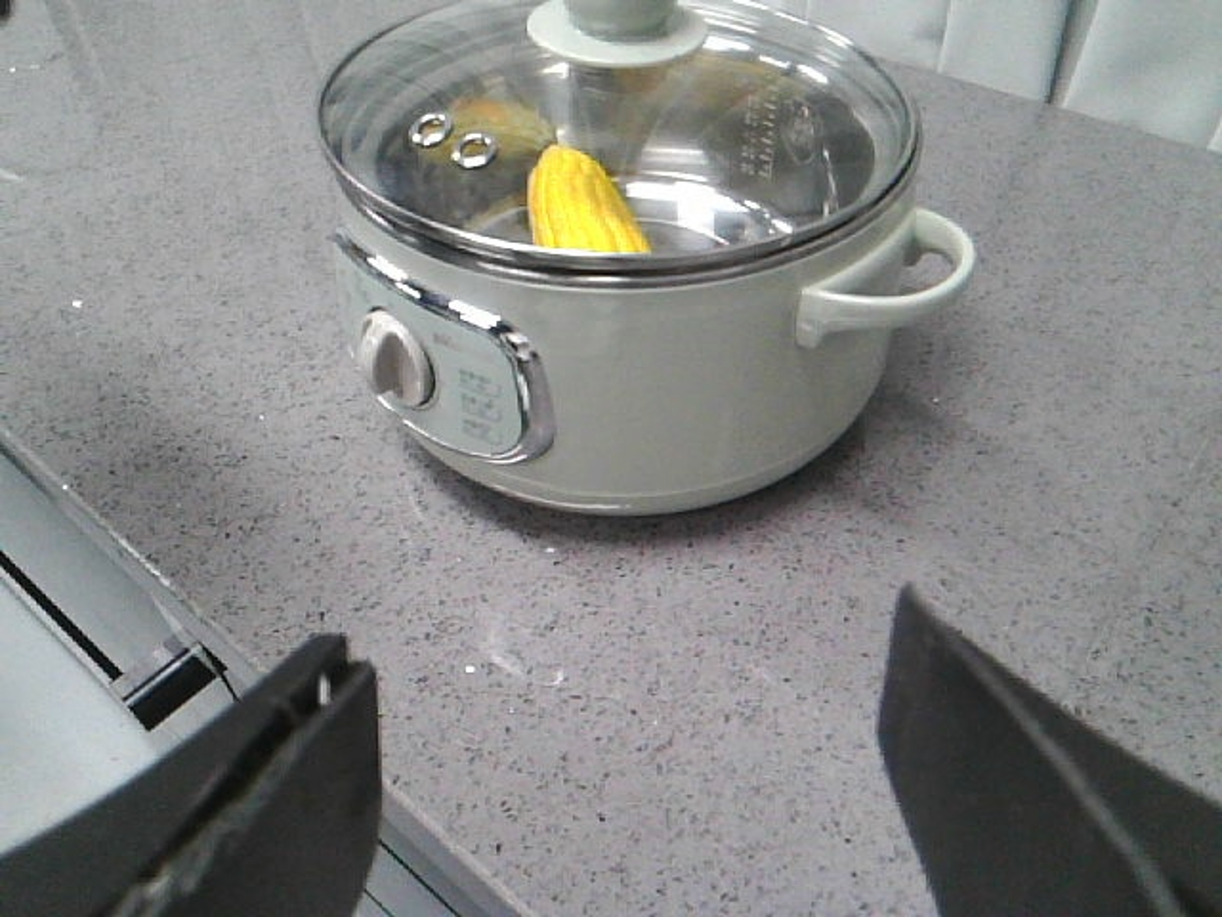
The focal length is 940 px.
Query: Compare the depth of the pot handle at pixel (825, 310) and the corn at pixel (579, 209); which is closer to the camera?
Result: The nearer one is the pot handle.
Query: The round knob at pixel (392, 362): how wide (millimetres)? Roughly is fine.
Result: My estimate is 37 millimeters.
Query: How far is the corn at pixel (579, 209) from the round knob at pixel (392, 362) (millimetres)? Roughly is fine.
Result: Somewhere around 113 millimeters.
